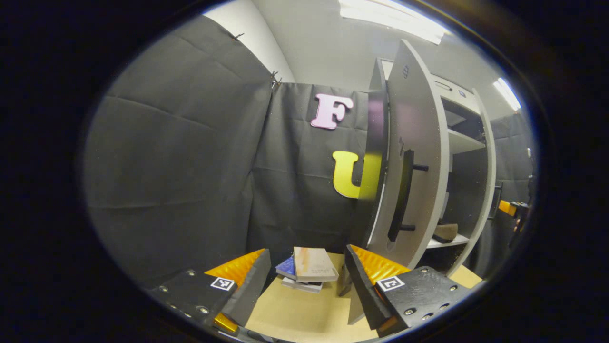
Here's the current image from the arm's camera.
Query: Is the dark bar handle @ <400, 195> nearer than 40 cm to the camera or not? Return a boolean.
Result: true
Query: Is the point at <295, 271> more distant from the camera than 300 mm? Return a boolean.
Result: true
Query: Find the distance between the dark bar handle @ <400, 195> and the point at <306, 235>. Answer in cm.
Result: 94.5 cm
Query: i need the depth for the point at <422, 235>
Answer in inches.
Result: 5.7 in
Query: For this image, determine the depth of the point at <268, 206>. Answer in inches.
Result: 39.7 in
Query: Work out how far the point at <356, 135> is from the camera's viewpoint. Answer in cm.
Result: 106.3 cm
